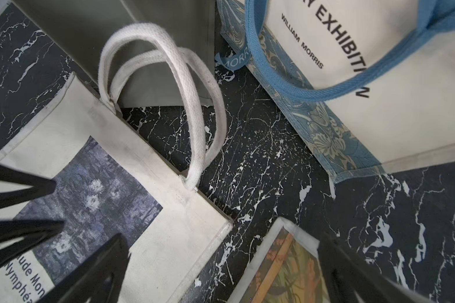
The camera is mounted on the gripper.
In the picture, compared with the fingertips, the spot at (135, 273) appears lower.
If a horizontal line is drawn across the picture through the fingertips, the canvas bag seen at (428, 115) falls above it.
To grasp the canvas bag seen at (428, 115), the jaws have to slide right.
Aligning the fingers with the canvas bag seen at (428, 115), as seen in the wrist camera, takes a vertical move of 2.6cm up.
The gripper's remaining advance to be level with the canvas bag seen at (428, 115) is 8.9cm.
